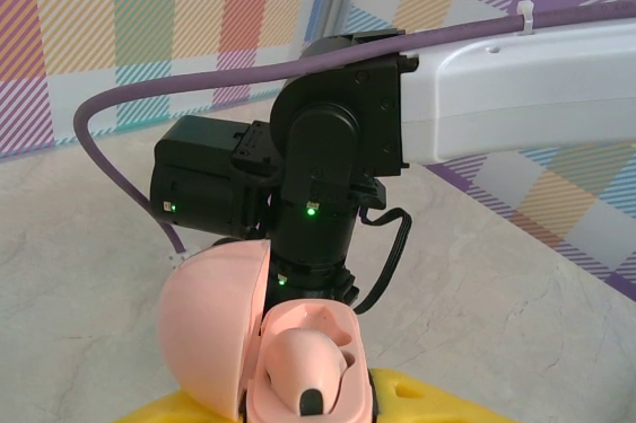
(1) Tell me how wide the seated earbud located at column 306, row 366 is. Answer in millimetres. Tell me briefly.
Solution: That'd be about 12 mm.
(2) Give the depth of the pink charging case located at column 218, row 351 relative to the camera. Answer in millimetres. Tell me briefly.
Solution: Roughly 62 mm from the viewpoint.
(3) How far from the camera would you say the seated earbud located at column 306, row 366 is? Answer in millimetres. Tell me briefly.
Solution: Approximately 65 mm.
